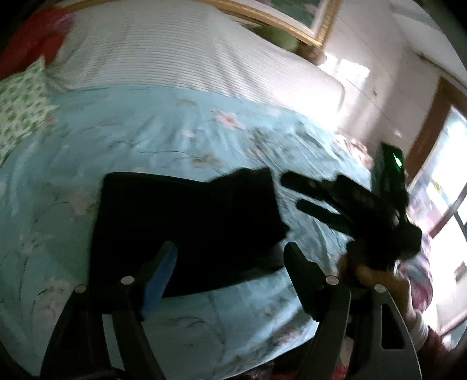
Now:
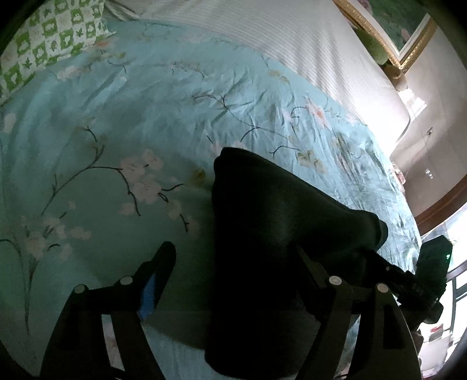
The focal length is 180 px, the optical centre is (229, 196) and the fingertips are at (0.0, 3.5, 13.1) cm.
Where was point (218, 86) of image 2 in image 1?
[130, 131]
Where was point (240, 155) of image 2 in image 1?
[115, 176]
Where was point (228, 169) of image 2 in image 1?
[106, 188]
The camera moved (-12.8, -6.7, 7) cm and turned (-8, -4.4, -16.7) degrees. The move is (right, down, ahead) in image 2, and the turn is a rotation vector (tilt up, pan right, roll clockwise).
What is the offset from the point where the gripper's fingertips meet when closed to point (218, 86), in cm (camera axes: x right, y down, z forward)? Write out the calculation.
Same point in image 1: (130, 131)
Lens distortion: too large to triangulate
Estimated depth ~ 26.9 cm
Right of the camera ~ -1.9 cm
Down from the camera ~ -18.9 cm
Offset = (right, down, depth) - fingertips = (-1.9, -18.9, 26.9) - (0.0, 3.5, 13.1) = (-1.9, -22.4, 13.8) cm
Between the fingers? no
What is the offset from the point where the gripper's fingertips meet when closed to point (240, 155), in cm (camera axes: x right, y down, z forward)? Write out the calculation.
Same point in image 1: (115, 176)
Lens distortion: too large to triangulate
Estimated depth ~ 13.7 cm
Right of the camera = (x - centre x) * depth / focal length = (240 - 229) * 13.7 / 180 = 0.8 cm
Down from the camera = (y - centre y) * depth / focal length = (155 - 196) * 13.7 / 180 = -3.1 cm
Offset = (right, down, depth) - fingertips = (0.8, -3.1, 13.7) - (0.0, 3.5, 13.1) = (0.8, -6.6, 0.6) cm
Between the fingers? no
